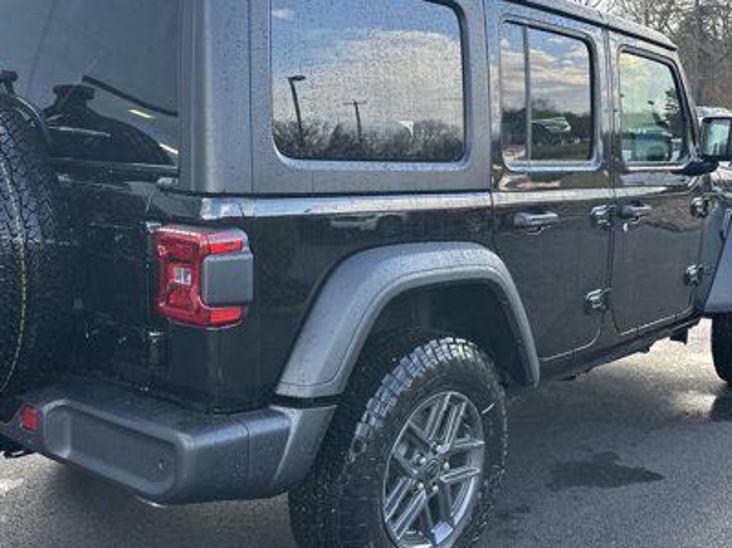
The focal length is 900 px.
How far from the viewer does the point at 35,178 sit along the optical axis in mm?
2664

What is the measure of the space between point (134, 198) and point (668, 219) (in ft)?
9.30

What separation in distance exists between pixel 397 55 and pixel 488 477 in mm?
1506

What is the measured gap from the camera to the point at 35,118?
9.58ft

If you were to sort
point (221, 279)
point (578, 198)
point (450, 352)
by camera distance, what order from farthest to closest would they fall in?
point (578, 198), point (450, 352), point (221, 279)

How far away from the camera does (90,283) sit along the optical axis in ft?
9.07

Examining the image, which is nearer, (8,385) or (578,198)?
(8,385)

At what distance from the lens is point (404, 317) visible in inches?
123

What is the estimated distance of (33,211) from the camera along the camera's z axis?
2.63m

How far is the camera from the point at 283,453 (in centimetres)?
257

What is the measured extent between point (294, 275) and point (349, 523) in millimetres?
786

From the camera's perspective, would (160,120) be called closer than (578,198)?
Yes

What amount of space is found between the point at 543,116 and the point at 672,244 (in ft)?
4.41

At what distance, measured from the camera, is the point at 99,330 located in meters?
2.78

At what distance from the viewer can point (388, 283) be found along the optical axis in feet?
8.96

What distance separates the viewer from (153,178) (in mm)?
2571

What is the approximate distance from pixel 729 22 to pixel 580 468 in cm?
5726

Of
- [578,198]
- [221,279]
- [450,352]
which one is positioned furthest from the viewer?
[578,198]

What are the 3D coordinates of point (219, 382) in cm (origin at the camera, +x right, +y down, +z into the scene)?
(-40, 30, 249)

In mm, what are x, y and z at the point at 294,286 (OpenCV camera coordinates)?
(-206, 38, 2605)

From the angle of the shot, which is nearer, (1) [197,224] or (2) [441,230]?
(1) [197,224]

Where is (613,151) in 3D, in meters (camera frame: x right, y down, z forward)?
(1.11, -0.55, 4.03)

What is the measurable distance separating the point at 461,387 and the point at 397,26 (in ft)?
4.01
